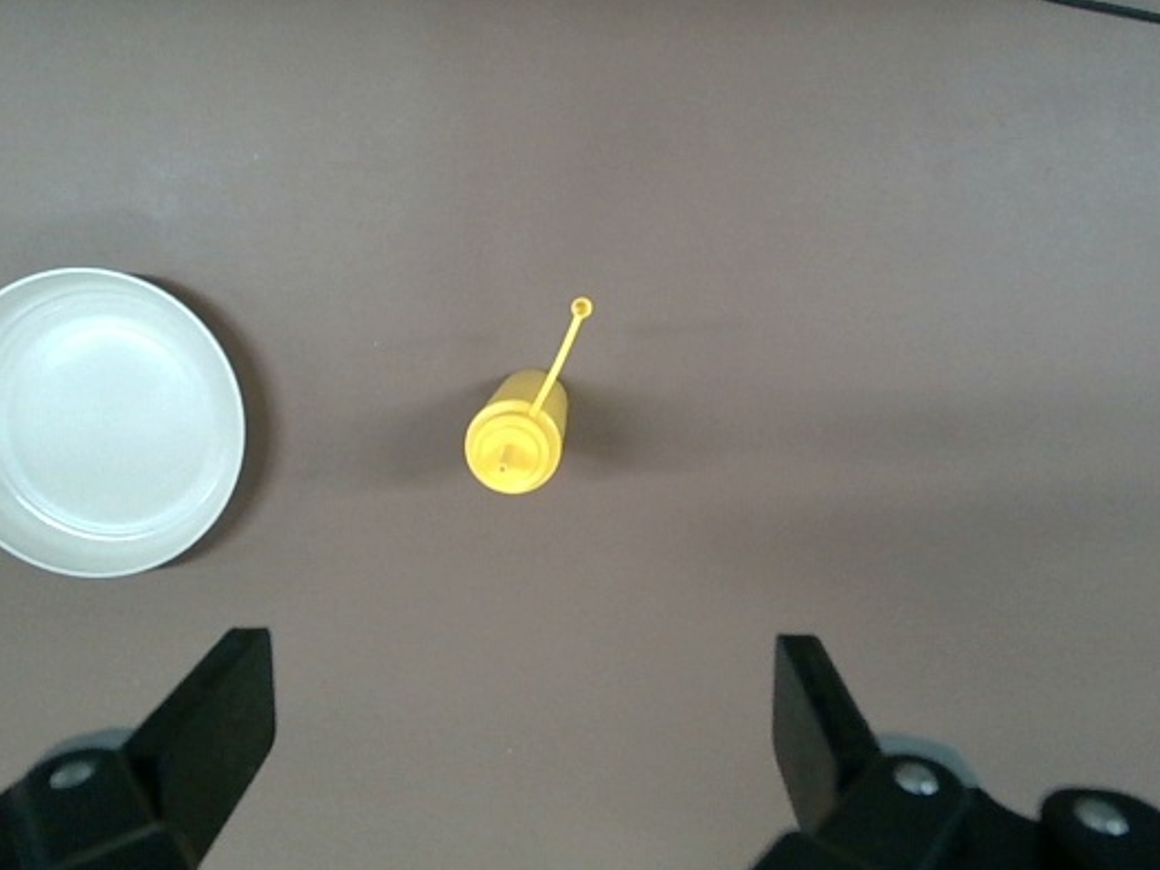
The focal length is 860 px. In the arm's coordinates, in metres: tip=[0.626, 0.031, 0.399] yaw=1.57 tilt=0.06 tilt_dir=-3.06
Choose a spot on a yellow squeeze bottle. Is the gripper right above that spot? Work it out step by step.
Yellow squeeze bottle: at (516, 432)
Spot straight below the gripper: (565, 422)
Offset right in the image ~ -0.022 m
Offset up in the image ~ 0.003 m
Image right, in the arm's axes = (cos(yaw), sin(yaw)) = (cos(1.57), sin(1.57)) = (0.001, 1.000)
Image up, in the arm's axes = (-sin(yaw), cos(yaw)) = (-1.000, 0.001)
Move = offset right * image right + offset up * image up = -0.022 * (0.001, 1.000) + 0.003 * (-1.000, 0.001) = (-0.003, -0.022) m
Goal = tip + move = (0.626, 0.031) + (-0.003, -0.022) = (0.623, 0.009) m
Length of the move = sqrt((-0.003)**2 + (-0.022)**2) = 0.022 m
Lined up (within 0.02 m)? 0.022 >= 0.02, so no
